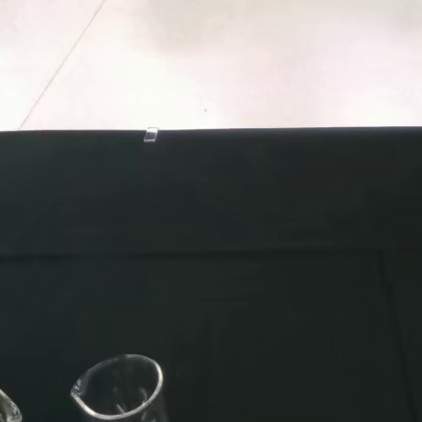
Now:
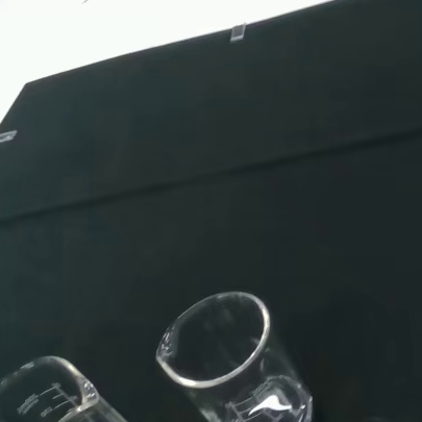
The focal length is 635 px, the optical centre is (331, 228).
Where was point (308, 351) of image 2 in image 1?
[176, 408]
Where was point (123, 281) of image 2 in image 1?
[24, 331]
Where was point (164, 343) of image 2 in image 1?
[77, 385]
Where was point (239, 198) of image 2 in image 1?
[135, 279]
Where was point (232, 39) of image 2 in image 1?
[146, 140]
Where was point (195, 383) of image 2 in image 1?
[102, 416]
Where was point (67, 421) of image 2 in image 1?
out of view
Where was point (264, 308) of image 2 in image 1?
[160, 372]
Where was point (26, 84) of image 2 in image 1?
out of view
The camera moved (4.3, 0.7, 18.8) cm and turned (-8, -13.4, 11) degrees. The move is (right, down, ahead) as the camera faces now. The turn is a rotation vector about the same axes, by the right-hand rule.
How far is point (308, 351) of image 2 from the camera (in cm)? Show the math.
Match in image 1: (176, 408)
Lens distortion: small
Without the rotation = (176, 408) rotated by (8, 13.4, -11) degrees = (356, 323)
Disparity in x = 356 − 308 = 48 px
Pixels from centre = 356 − 331 = 25 px
Depth = (focal length × move right − pixels from centre × move ahead) / disparity = (635 × 4.3 − 25 × 18.8) / 48 = (2730.5 − 470) / 48 = 2260.5 / 48 = 47.1 cm
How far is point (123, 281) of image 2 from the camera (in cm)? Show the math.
Match in image 1: (24, 331)
Lens distortion: small
Without the rotation = (24, 331) rotated by (8, 13.4, -11) degrees = (209, 275)
Disparity in x = 209 − 123 = 86 px
Pixels from centre = 209 − 331 = -122 px
Depth = (focal length × move right − pixels from centre × move ahead) / disparity = (635 × 4.3 − (-122) × 18.8) / 86 = (2730.5 − (-2293.6)) / 86 = 5024.1 / 86 = 58.4 cm
